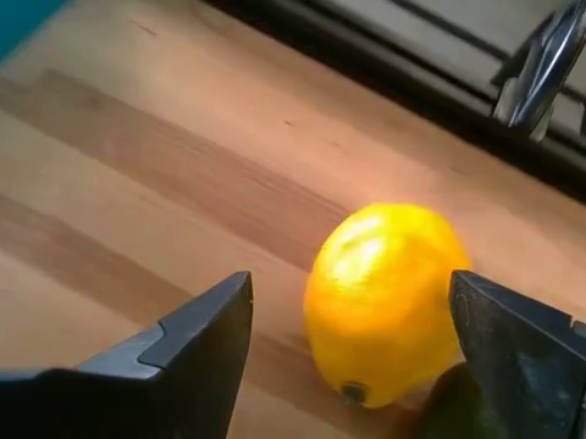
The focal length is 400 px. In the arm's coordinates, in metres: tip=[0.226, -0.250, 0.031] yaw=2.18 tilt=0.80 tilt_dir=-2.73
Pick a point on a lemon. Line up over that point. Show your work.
Lemon: at (380, 328)
Spot straight below the gripper: (356, 289)
Error right in the image ≈ 0.006 m
Error up in the image ≈ -0.010 m
Image right, in the arm's axes = (cos(yaw), sin(yaw)) = (cos(2.18), sin(2.18)) = (-0.572, 0.820)
Image up, in the arm's axes = (-sin(yaw), cos(yaw)) = (-0.820, -0.572)
Move = error right * image right + error up * image up = 0.006 * (-0.572, 0.820) + (-0.010) * (-0.820, -0.572) = (0.005, 0.011) m
Target = tip + move = (0.226, -0.250) + (0.005, 0.011) = (0.231, -0.239) m
Distance to move = sqrt(0.005^2 + 0.011^2) = 0.012 m
Lined up to begin with (within 0.02 m)? 0.012 < 0.02, so yes
